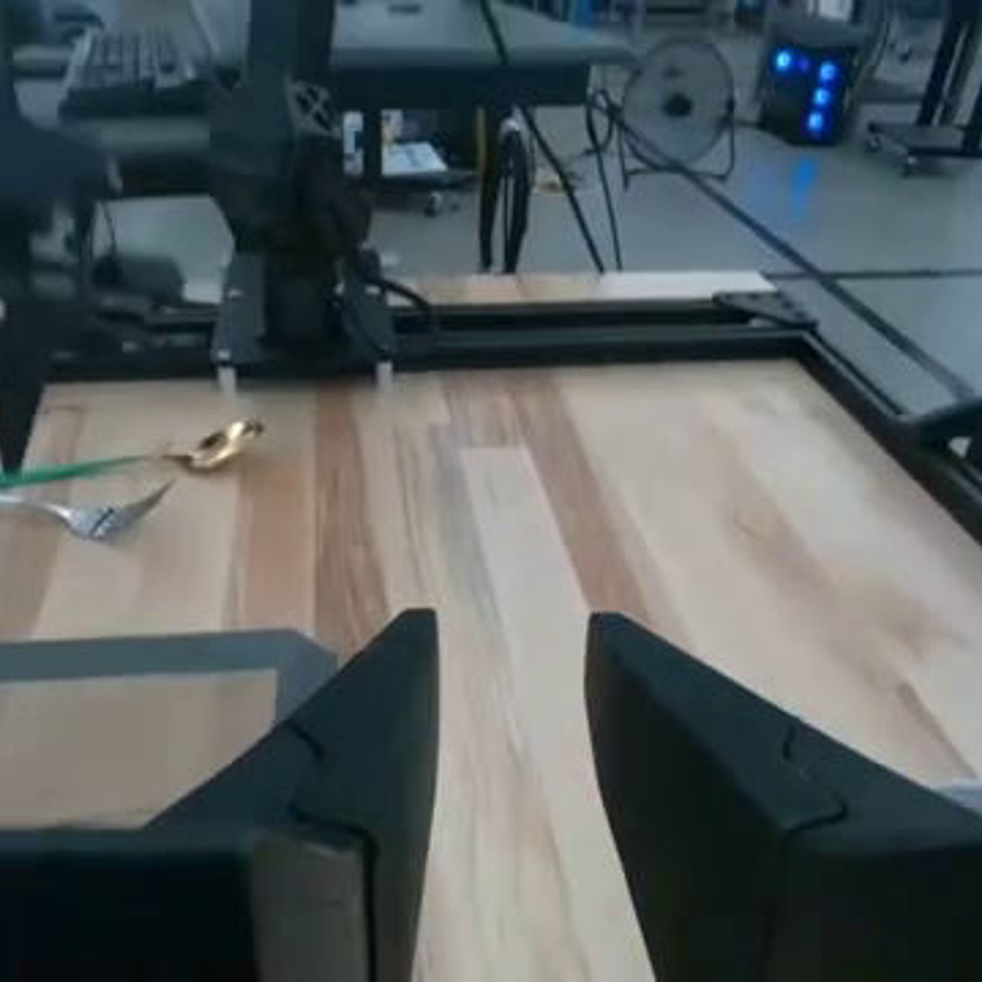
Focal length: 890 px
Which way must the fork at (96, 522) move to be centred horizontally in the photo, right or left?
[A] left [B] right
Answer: B
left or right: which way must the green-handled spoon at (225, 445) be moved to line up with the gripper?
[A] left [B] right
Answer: B
